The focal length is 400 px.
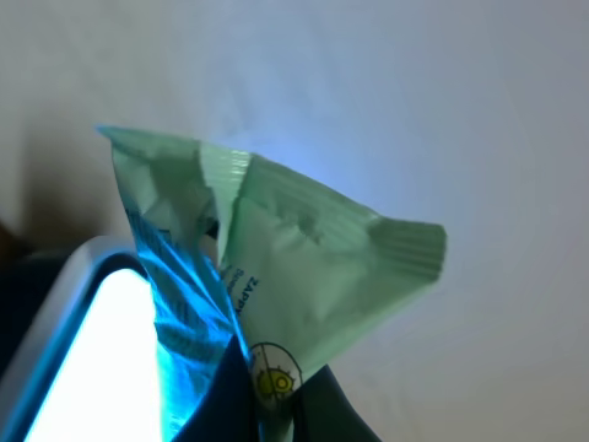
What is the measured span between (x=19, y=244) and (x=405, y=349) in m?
0.249

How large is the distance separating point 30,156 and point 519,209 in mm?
252

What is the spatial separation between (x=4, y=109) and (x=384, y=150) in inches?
7.03

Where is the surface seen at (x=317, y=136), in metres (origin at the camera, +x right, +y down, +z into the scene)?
(0.010, -0.040, 0.190)

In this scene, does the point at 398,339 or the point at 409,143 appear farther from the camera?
the point at 398,339

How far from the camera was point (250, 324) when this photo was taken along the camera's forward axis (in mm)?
77

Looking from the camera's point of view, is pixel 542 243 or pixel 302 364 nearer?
pixel 302 364

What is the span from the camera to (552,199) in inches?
8.61

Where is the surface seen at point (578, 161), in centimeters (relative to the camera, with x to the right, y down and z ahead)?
(14.1, -3.0, 20.8)

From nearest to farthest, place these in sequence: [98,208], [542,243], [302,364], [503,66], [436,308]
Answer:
[302,364] → [503,66] → [98,208] → [542,243] → [436,308]

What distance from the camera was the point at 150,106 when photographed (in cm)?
17.5

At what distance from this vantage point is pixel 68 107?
6.83 inches

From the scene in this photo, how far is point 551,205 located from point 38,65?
26.0cm

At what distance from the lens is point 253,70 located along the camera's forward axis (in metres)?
0.172

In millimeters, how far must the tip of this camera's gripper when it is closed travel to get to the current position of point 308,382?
29

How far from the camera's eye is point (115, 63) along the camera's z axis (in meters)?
0.165

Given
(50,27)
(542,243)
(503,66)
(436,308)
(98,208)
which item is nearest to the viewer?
(50,27)

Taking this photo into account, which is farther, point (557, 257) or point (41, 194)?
point (557, 257)

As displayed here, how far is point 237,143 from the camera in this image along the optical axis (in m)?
0.188

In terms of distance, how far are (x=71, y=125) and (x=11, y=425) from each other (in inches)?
5.11

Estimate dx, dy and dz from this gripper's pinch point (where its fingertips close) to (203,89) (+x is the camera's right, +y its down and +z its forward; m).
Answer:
(-0.033, -0.093, 0.079)

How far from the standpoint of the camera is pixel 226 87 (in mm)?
174

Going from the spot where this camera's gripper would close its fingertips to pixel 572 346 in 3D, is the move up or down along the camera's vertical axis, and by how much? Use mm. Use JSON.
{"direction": "down", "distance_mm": 51}

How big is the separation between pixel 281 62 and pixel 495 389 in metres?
0.286

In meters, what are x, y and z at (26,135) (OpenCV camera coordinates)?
(-0.127, -0.041, 0.179)

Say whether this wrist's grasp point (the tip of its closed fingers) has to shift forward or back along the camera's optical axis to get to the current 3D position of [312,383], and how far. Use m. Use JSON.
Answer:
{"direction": "back", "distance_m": 0.026}

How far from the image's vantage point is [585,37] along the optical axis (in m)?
0.179
